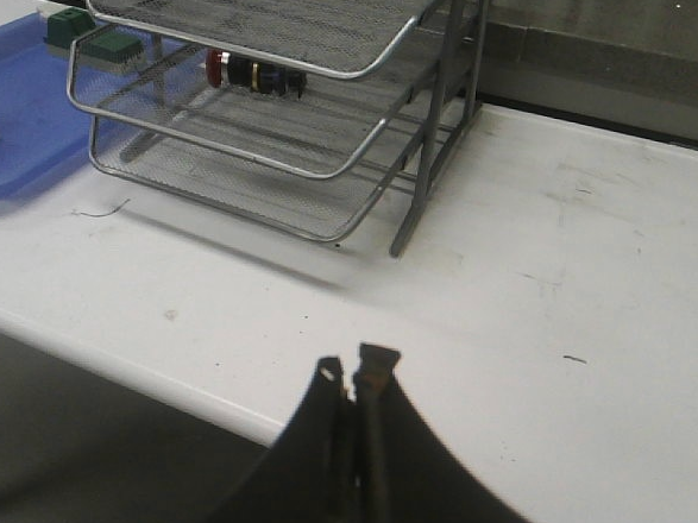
The spot at pixel (648, 164) — depth?
604 millimeters.
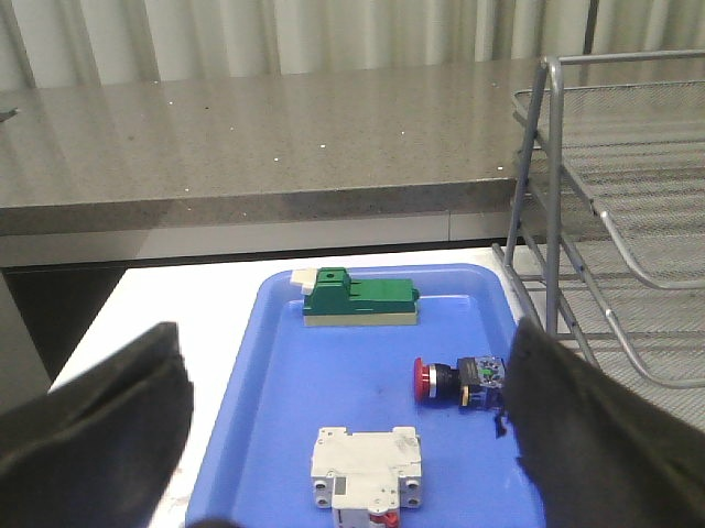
The spot at pixel (36, 183) — depth?
718 millimeters.
